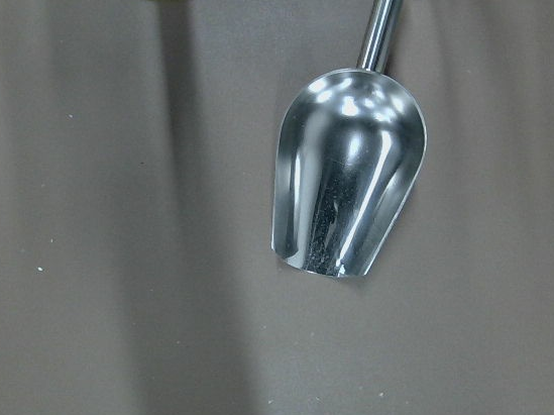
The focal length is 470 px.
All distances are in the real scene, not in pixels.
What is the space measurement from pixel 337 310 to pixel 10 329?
0.250 meters

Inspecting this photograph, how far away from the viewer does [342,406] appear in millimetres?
349

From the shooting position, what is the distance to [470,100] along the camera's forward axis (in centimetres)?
34.1

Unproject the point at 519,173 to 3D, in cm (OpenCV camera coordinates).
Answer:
(17.7, -2.5, 34.1)

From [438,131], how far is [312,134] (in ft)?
0.328

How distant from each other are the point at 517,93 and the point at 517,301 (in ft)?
0.500

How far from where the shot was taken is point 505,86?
340 mm

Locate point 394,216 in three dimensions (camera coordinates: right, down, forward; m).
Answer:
(0.080, 0.006, 0.319)

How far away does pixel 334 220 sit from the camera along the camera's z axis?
32.1 centimetres

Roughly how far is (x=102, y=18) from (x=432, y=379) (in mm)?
365

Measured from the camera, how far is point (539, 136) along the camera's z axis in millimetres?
340

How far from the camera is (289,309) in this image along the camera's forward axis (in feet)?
1.147

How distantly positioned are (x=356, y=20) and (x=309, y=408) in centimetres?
29.0

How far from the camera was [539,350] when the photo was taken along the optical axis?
34.3cm

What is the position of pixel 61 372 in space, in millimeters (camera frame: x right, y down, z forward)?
(-165, 125, 357)

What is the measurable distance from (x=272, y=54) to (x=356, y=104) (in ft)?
0.274

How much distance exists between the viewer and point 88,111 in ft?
1.155

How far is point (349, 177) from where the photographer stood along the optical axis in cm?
31.6
